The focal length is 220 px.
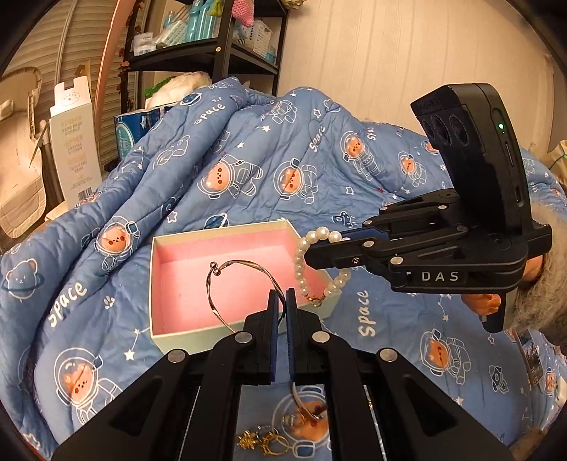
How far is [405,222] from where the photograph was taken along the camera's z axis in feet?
0.469

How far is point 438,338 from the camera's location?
0.761 ft

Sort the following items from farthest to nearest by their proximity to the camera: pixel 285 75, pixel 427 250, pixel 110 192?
pixel 285 75, pixel 110 192, pixel 427 250

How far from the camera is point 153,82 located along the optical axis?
3.890ft

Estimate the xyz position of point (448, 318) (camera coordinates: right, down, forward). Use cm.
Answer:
(27.1, 13.0, 26.1)

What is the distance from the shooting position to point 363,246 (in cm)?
12.7

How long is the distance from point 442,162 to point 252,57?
831 millimetres

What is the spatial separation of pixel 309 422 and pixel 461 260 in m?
0.184

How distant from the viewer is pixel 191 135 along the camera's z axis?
0.331 meters

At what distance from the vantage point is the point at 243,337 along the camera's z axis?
0.253 ft

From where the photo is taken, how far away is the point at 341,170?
0.489 metres

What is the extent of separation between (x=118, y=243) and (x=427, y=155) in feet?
2.631

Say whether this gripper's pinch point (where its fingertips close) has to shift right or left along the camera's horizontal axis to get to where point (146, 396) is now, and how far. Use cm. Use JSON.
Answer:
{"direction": "left", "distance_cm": 4.3}

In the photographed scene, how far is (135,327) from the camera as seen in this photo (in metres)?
0.188

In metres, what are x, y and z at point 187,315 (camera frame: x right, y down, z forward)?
(-0.111, 0.090, 0.226)

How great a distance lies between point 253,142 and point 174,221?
0.630 ft

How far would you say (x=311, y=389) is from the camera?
0.176 m

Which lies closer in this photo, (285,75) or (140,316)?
(140,316)

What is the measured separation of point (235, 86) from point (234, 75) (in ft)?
3.019

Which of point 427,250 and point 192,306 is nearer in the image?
point 427,250

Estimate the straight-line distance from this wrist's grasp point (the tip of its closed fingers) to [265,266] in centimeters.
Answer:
18.2

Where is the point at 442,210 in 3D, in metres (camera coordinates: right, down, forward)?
(0.114, -0.020, 0.124)

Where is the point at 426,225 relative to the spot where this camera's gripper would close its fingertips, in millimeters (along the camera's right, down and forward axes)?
(106, -44, 5)

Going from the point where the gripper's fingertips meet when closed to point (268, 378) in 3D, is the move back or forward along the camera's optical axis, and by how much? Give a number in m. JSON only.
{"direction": "back", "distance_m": 0.065}

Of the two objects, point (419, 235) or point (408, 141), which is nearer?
point (419, 235)

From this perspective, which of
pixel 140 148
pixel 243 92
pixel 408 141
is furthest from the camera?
pixel 408 141

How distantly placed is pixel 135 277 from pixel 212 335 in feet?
0.501
